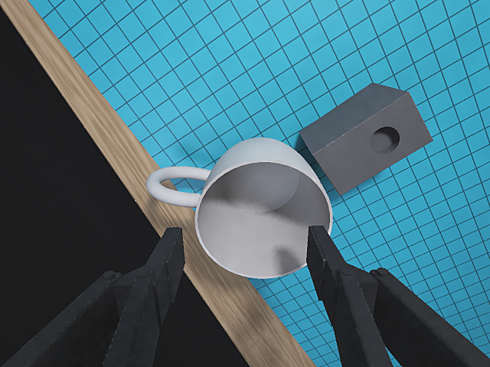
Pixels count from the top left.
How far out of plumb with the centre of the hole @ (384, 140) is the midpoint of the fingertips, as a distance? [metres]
0.101 m
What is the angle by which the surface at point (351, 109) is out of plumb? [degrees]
0 degrees
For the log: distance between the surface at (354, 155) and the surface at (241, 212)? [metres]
0.117 m
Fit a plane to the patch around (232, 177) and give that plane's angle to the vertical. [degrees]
90 degrees
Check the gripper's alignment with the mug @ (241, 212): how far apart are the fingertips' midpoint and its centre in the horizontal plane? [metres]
0.011 m
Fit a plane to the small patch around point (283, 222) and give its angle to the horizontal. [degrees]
80 degrees
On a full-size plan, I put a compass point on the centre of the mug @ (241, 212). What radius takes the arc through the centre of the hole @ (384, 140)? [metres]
0.092 m
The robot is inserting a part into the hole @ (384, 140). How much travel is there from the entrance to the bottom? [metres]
0.008 m
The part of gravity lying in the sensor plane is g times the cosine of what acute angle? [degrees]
66 degrees
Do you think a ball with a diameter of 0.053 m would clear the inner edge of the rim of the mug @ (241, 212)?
yes
